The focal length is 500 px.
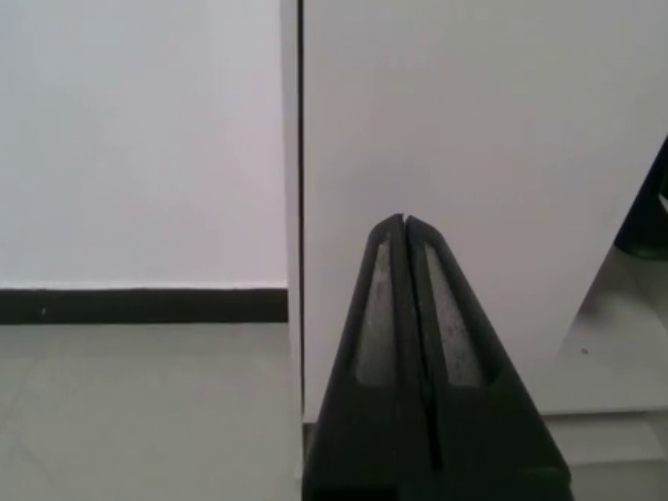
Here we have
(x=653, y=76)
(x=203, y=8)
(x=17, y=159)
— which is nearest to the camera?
(x=653, y=76)

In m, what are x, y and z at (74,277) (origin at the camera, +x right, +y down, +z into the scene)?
(-0.414, 0.043, 0.828)

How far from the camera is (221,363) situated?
834mm

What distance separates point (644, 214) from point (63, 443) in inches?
31.85

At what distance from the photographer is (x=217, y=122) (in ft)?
2.198

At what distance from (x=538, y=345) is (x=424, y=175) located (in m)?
0.251

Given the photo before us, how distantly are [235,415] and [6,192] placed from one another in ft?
1.491

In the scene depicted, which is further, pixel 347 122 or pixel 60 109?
pixel 60 109

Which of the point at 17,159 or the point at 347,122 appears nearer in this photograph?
the point at 347,122

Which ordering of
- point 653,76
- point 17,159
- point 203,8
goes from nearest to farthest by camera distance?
point 653,76
point 203,8
point 17,159

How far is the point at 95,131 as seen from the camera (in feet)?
2.218

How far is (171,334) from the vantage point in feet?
2.861

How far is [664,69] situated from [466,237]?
0.592 feet

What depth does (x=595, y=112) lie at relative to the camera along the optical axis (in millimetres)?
344

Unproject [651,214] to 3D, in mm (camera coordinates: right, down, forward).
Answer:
(341, -39, 519)

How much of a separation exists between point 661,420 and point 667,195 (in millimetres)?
361

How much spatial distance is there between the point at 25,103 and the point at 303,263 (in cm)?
47.0

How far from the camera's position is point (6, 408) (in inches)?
30.34

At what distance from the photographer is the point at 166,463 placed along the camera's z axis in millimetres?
716

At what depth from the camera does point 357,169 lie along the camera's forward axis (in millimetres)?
366

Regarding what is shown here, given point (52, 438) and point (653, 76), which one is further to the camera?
point (52, 438)

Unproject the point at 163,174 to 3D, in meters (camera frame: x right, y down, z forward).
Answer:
(-0.237, -0.106, 0.717)

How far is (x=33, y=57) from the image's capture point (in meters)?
0.616
